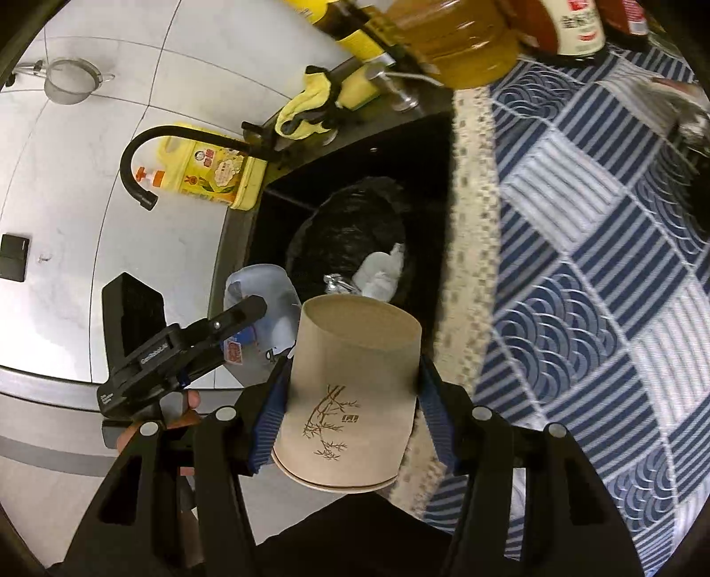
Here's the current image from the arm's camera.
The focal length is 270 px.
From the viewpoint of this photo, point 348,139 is 32.4 cm away.
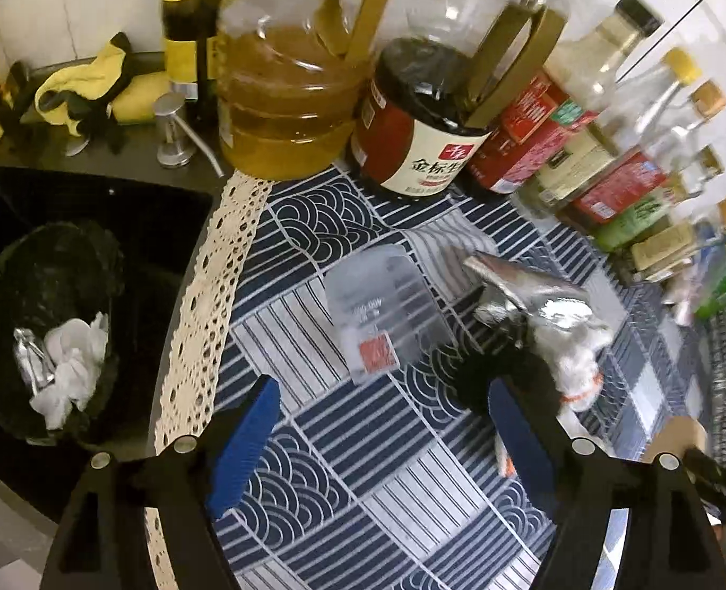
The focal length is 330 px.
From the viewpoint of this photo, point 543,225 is 31.8 cm away.
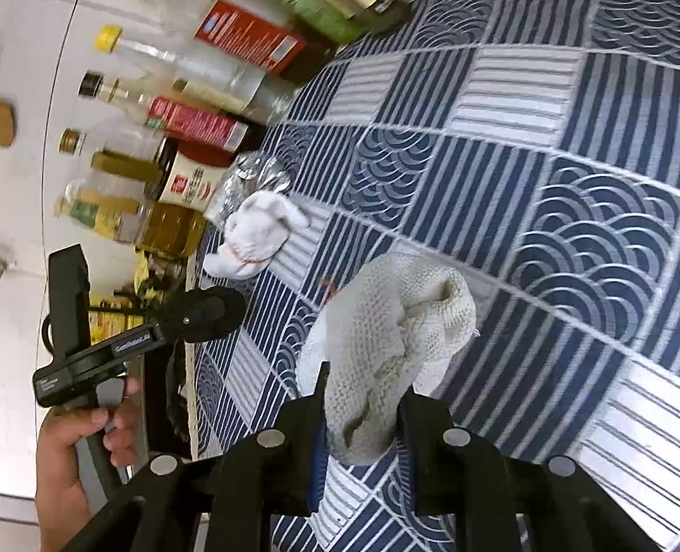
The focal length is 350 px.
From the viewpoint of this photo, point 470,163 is 18.5 cm away.
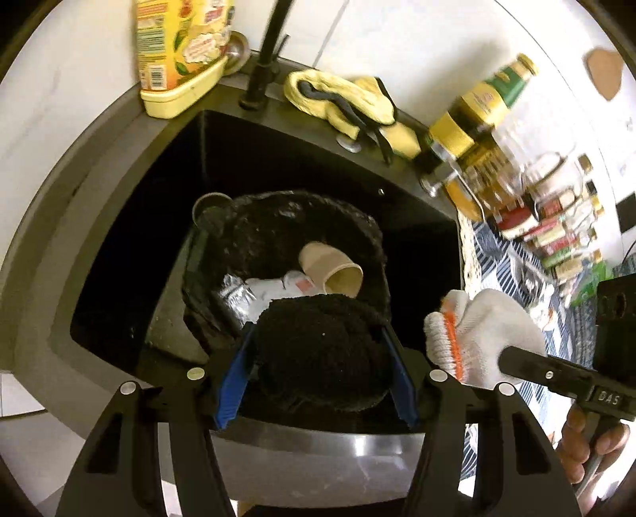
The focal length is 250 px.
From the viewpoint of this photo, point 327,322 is 9.6 cm away.
